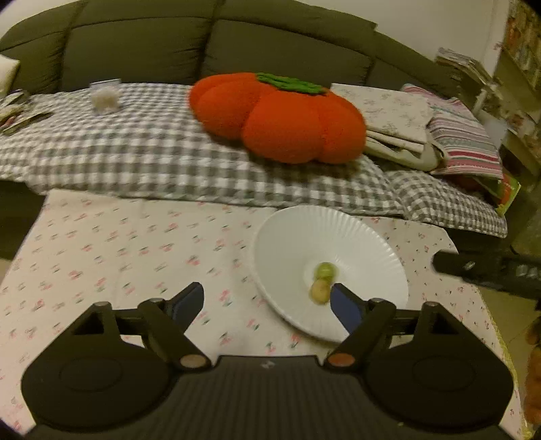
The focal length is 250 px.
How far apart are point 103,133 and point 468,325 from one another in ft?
2.40

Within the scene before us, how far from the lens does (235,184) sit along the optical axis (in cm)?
39.5

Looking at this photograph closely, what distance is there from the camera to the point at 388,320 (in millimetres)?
82

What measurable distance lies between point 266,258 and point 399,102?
64.2 cm

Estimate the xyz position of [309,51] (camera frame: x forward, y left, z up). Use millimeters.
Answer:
(714, -146, 613)

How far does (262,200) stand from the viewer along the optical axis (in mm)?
403

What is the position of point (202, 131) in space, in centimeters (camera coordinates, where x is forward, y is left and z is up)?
(43.2, 12.1, 17.7)

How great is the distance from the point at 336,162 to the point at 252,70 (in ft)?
1.76

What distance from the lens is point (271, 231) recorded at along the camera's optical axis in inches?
12.99

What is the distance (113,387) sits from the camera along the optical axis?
0.04 metres

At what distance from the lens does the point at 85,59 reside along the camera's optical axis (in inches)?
22.88

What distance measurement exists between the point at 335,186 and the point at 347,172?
57 millimetres

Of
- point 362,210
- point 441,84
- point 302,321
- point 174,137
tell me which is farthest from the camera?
point 441,84

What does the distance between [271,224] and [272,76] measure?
12.93 inches

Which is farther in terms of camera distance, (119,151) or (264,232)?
(119,151)

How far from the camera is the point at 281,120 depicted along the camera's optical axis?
0.36 metres

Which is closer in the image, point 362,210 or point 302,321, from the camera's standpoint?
point 302,321

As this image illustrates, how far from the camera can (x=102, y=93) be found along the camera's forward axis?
0.42 metres

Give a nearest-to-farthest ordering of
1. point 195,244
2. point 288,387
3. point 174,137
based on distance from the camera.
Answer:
point 288,387
point 195,244
point 174,137

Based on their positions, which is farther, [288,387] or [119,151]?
[119,151]

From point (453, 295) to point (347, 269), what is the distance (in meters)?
0.23

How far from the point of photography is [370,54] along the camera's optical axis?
733mm

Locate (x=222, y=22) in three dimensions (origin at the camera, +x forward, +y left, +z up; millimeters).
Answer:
(660, 157, 721)
